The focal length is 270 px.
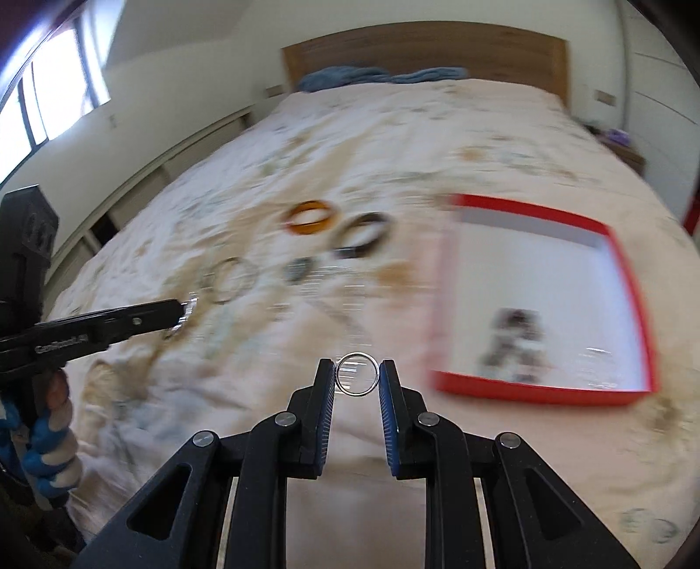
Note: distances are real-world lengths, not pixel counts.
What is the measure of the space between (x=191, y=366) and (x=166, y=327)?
10.6cm

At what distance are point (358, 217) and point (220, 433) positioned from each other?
29.7 cm

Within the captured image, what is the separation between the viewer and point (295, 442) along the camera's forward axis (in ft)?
0.233

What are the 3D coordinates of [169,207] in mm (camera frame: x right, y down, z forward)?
(-524, -255, 594)

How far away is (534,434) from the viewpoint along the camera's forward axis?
0.473ft

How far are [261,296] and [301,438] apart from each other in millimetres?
240

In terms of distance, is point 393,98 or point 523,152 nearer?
point 523,152

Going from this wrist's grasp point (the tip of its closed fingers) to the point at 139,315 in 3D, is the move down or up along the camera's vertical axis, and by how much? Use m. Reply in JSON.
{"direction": "up", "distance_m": 0.026}

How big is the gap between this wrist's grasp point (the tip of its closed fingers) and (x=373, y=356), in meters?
0.094

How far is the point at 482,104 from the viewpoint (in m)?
0.779

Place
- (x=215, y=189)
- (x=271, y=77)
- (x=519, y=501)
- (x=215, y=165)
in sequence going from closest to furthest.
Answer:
(x=519, y=501)
(x=215, y=189)
(x=215, y=165)
(x=271, y=77)

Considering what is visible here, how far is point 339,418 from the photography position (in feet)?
0.625

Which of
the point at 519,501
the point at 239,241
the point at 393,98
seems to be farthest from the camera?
the point at 393,98

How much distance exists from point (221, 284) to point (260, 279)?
6.6 centimetres

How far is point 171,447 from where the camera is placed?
17.3 cm

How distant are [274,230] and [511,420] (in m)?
0.365

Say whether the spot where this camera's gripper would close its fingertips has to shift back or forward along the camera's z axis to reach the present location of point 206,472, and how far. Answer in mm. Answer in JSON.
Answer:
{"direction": "back", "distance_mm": 78}

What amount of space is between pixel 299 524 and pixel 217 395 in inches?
5.25

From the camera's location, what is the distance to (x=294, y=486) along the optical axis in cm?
15.7

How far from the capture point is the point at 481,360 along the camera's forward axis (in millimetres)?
193

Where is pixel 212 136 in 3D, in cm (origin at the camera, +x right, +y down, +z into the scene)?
(-101.5, -114.3, 145.8)

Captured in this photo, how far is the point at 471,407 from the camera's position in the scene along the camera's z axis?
0.566 ft

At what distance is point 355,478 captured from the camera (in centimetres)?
15.6

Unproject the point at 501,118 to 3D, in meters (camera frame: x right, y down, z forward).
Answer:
(0.475, -0.590, 0.643)

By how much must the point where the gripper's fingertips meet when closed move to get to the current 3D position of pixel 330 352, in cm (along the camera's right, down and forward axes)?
(-2.4, 1.1, 10.2)

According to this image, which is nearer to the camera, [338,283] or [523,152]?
[338,283]

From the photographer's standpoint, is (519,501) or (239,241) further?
(239,241)
